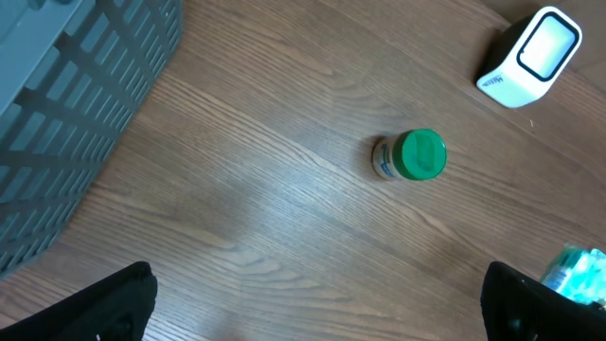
Is pixel (69,40) more distant from the camera than 400 mm?
A) No B) Yes
-> A
Is pixel (517,86) more distant from the camera than 700 mm?
A) No B) Yes
-> A
Is pixel (171,88) more distant from the camera than 600 mm?
A) No B) Yes
-> A
Is pixel (327,247) more distant from the camera than 600 mm?
A) No B) Yes
-> A
